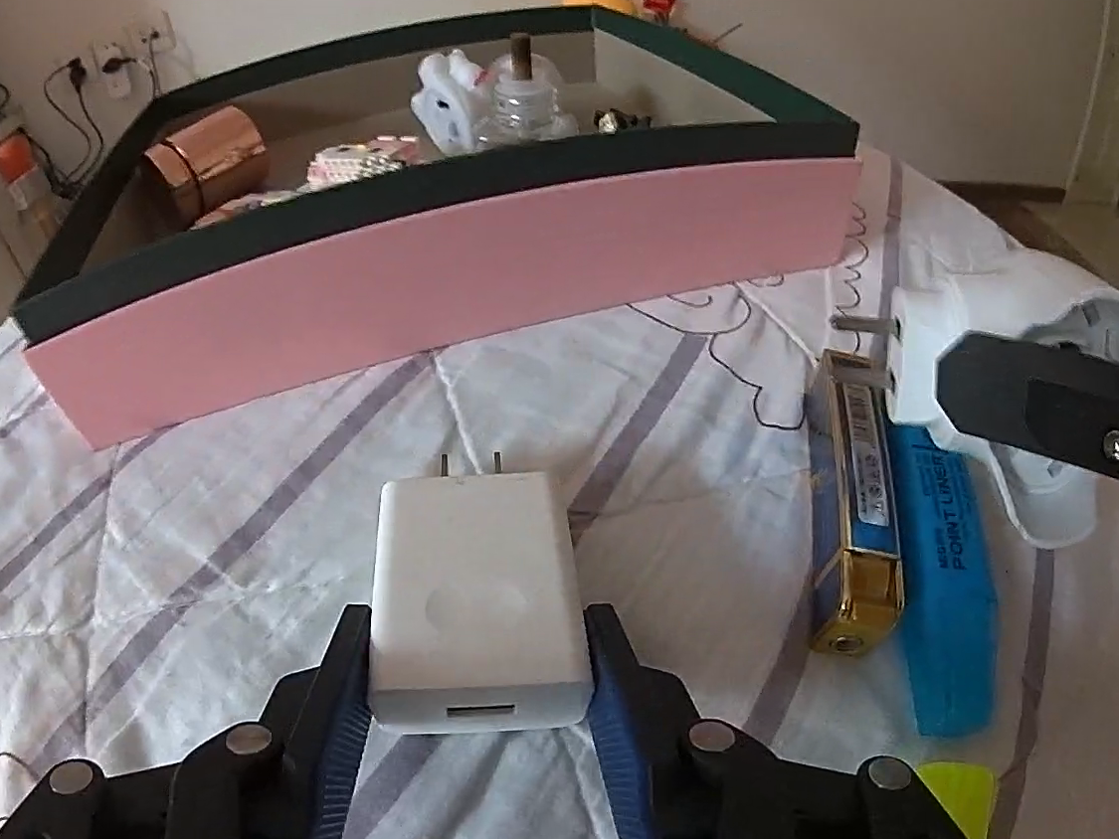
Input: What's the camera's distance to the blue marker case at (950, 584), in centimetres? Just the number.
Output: 10.2
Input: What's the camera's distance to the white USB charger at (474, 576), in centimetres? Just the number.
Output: 11.1
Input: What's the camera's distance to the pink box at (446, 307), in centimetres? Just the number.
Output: 17.2
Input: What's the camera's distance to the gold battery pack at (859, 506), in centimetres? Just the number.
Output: 11.3
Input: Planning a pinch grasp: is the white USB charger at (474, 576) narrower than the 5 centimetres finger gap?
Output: yes
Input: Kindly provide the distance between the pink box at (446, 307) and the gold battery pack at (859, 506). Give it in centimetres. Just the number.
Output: 12.1
